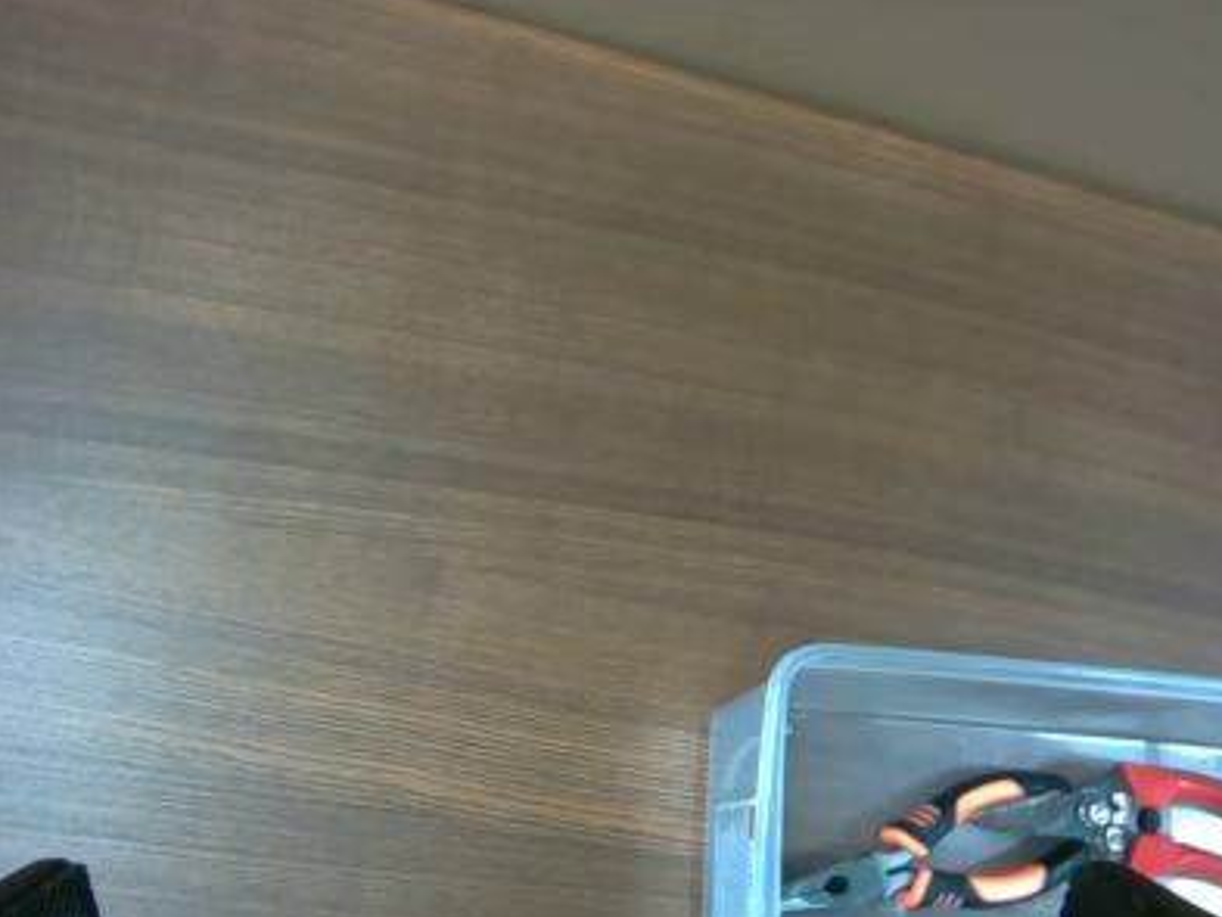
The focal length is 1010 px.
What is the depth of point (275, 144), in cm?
46.2
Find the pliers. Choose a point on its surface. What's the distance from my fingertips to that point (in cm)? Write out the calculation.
Where the fingertips would meet: pixel (580, 910), depth ≈ 9.5 cm
Pliers: pixel (1099, 815), depth ≈ 43.7 cm
Forward = object depth - fingertip depth = 43.7 - 9.5 = 34.2 cm
Right of the fingertips ≈ 22.2 cm
Down from the fingertips ≈ 8.1 cm
Straight-line distance = √(forward² + right² + down²) = √(34.2² + 22.2² + 8.1²) = 41.6 cm
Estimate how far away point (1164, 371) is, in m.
0.53
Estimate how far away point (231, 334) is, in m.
0.43
